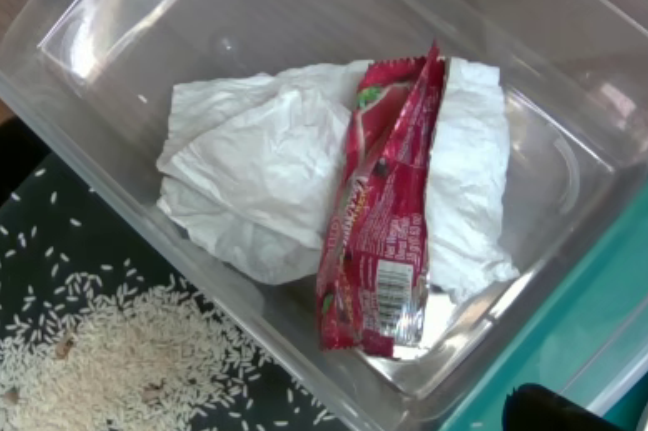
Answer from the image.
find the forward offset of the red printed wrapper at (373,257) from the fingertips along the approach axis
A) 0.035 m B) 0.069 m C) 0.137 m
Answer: C
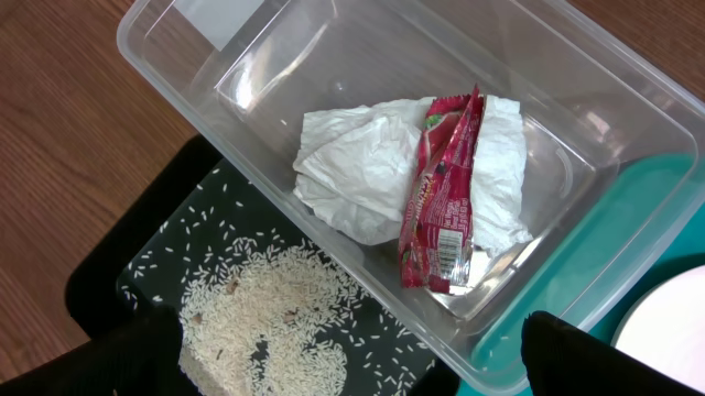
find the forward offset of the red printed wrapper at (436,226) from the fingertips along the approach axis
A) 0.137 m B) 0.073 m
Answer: A
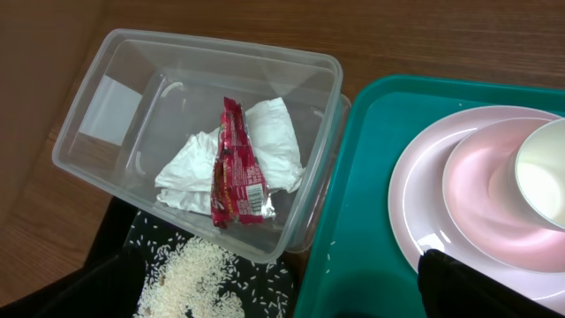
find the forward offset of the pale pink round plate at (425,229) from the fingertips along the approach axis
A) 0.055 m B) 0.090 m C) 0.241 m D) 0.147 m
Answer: D
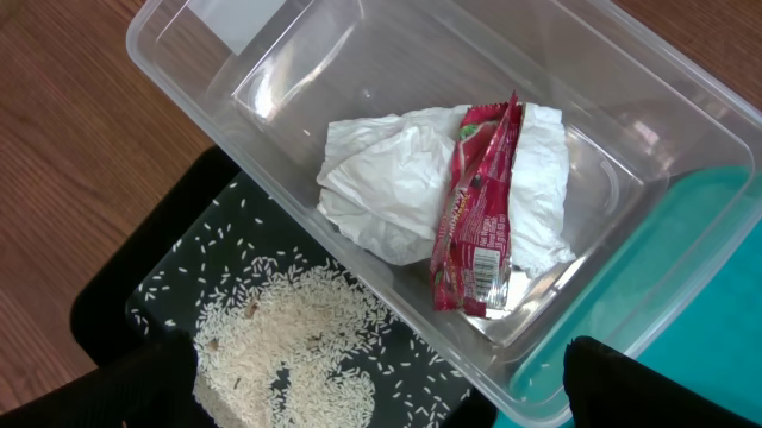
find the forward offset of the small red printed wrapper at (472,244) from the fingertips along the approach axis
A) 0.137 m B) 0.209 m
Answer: A
